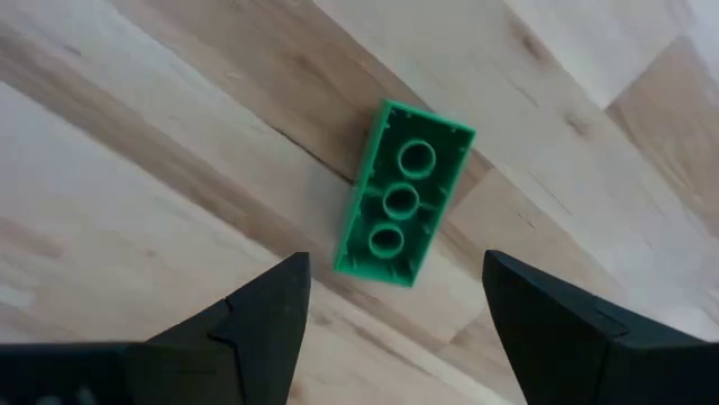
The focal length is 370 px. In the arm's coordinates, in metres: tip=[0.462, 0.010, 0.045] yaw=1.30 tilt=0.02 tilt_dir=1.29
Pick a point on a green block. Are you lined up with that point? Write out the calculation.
Green block: pixel (418, 147)
Where the gripper would land: (393, 230)
Offset right in the picture ≈ 0.007 m
Offset up in the picture ≈ 0.030 m
Picture right, in the arm's axes = (cos(yaw), sin(yaw)) = (cos(1.30), sin(1.30)) = (0.267, 0.964)
Picture up, in the arm's axes = (-sin(yaw), cos(yaw)) = (-0.964, 0.267)
Move = offset right × picture right + offset up × picture up = 0.007 × (0.267, 0.964) + 0.030 × (-0.964, 0.267) = (-0.027, 0.015) m
New position = tip + move = (0.462, 0.010) + (-0.027, 0.015) = (0.435, 0.025) m
Distance to move = √((-0.027)² + 0.015²) = 0.031 m
Lined up (within 0.02 m)? 0.031 ≥ 0.02, so no
